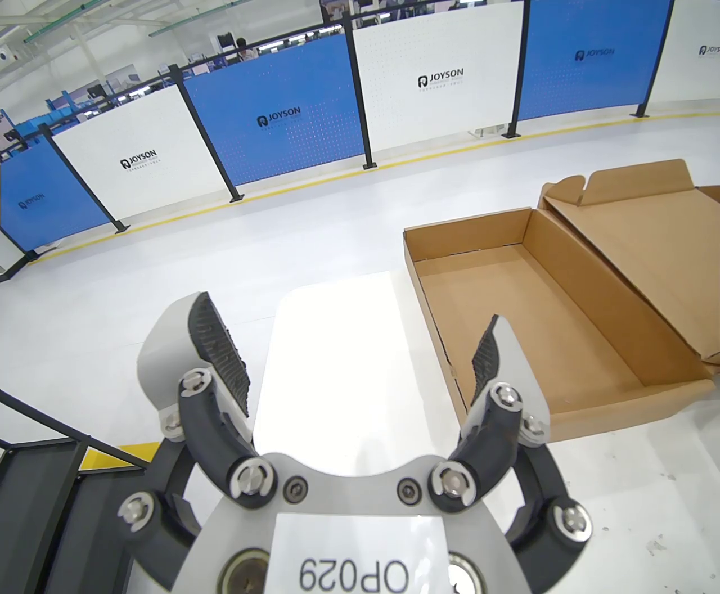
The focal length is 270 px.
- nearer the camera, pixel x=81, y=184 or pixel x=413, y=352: Pixel x=413, y=352
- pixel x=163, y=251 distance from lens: 7.0 feet
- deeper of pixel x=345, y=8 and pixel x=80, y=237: Pixel x=80, y=237
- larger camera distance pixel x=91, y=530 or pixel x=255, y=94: Pixel x=255, y=94
